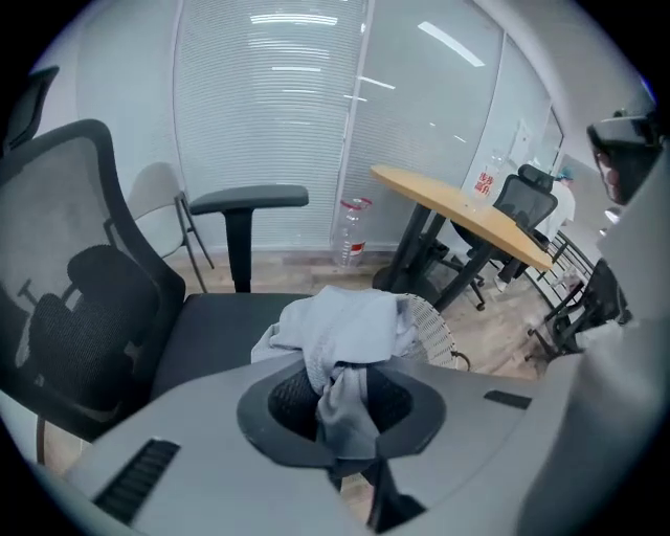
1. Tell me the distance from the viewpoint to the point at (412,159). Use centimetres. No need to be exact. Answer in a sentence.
The camera is 94 centimetres from the point at (412,159).
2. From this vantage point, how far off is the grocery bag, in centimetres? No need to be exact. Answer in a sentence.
This photo doesn't show any grocery bag.
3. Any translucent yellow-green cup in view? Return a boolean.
False
